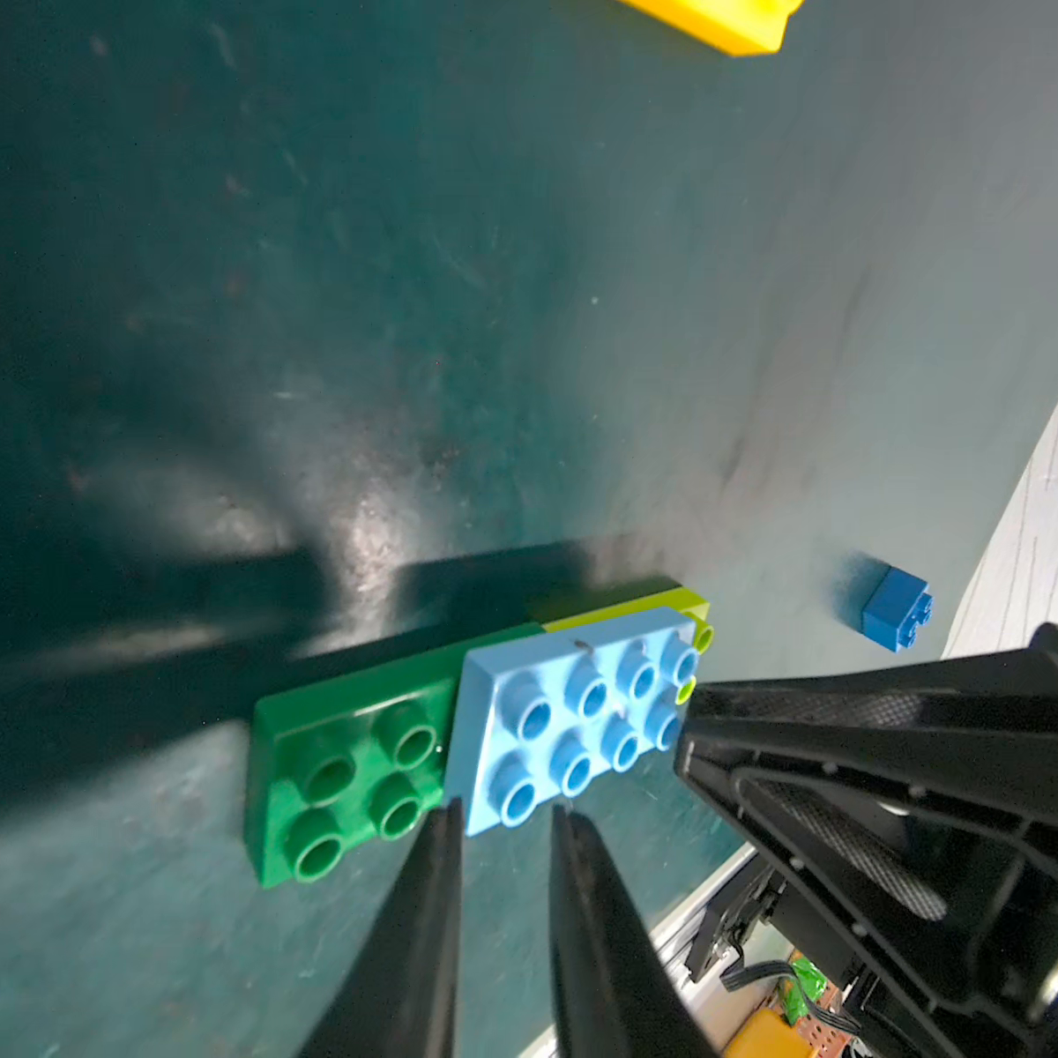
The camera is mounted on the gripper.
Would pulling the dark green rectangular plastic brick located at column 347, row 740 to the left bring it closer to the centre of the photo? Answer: no
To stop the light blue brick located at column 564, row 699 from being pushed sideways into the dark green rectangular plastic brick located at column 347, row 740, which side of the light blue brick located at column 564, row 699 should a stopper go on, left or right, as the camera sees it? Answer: left
